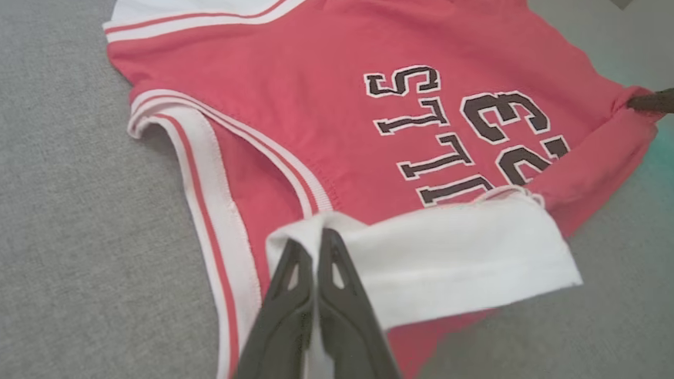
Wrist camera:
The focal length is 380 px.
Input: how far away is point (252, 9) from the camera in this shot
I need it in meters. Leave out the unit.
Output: 0.265
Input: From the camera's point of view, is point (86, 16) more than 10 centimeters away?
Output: yes
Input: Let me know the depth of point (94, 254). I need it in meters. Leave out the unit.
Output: 0.150
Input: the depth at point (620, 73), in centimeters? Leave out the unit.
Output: 41.2
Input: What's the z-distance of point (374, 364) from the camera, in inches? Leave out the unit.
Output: 2.5
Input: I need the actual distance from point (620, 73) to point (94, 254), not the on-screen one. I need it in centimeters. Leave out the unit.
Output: 50.3
